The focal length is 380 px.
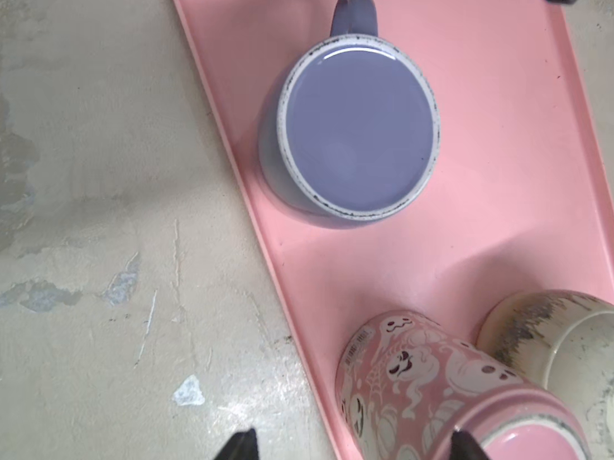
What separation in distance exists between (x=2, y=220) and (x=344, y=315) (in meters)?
0.193

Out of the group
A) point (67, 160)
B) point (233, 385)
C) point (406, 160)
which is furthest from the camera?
point (233, 385)

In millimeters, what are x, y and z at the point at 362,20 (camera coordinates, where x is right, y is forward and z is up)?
(27, 176, 97)

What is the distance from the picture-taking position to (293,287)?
24.2 centimetres

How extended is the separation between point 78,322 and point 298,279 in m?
0.120

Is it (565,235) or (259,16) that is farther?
(565,235)

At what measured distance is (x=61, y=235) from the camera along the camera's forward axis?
22.1 cm

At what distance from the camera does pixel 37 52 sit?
21.3cm

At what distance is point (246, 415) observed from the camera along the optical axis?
9.62 inches

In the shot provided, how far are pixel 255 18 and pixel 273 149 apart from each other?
11.3 centimetres

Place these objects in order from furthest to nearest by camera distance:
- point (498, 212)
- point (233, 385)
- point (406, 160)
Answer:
point (498, 212) → point (233, 385) → point (406, 160)

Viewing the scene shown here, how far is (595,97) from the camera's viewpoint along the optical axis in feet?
0.925

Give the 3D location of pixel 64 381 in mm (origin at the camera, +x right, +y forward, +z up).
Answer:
(-129, 226, -75)

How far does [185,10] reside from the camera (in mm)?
219

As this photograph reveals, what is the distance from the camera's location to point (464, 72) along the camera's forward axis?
25.5 centimetres

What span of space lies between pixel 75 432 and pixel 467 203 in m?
0.271

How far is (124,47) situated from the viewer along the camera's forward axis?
219 millimetres

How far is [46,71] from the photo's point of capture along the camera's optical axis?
214 millimetres

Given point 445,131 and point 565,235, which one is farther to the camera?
point 565,235

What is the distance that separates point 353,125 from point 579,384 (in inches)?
6.93

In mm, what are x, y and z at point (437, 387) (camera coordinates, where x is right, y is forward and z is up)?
(58, 163, -64)

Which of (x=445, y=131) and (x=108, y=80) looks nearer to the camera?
(x=108, y=80)

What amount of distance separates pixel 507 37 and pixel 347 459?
0.304 meters
